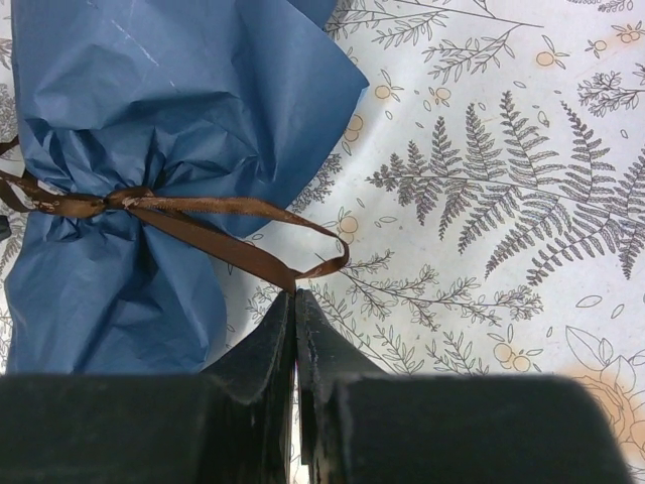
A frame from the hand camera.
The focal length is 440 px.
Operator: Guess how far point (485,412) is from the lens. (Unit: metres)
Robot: 0.033m
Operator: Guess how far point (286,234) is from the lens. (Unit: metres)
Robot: 0.254m
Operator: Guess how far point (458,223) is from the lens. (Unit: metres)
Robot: 0.240m
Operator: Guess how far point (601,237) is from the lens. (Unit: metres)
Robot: 0.229m
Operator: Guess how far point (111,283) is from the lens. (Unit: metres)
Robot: 0.194m
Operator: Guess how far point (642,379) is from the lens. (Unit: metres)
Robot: 0.219m
